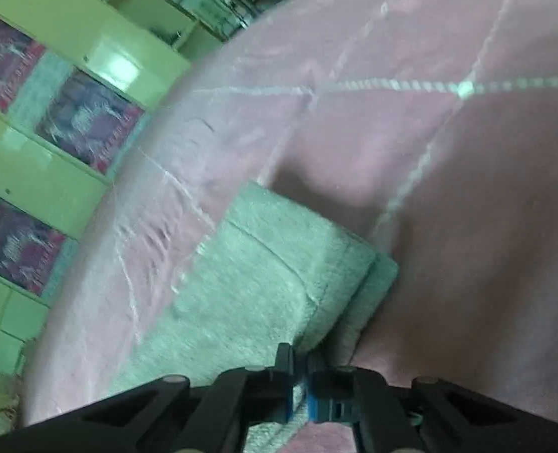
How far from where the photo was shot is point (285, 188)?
24.6 cm

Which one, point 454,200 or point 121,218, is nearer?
point 454,200

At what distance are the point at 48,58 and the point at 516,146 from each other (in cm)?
194.9

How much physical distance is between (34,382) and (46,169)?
3.594 ft

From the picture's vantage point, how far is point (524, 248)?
106 mm

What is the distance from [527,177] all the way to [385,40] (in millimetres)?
181

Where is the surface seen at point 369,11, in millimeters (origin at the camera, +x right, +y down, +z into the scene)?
(79, -200, 295)

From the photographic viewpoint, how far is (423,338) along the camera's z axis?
0.126 meters

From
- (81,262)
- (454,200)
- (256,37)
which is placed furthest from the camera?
(81,262)

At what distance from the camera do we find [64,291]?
974mm

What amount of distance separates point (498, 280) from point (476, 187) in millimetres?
40

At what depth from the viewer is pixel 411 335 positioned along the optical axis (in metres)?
0.131

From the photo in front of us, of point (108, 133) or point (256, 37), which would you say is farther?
point (108, 133)

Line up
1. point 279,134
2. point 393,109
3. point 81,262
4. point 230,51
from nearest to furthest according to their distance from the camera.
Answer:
point 393,109, point 279,134, point 230,51, point 81,262

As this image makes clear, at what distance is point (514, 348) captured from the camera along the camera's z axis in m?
0.097

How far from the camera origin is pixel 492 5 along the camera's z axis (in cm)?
17.4

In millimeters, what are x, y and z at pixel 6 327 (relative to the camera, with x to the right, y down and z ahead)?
(-1505, 495, 1594)

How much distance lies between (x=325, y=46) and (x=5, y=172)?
5.884 feet

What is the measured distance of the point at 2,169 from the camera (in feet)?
4.756

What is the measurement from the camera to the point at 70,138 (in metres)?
1.589

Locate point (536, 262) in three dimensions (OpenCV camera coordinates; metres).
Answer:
(0.084, 0.010, 0.100)

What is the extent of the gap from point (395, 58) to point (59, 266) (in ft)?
6.326
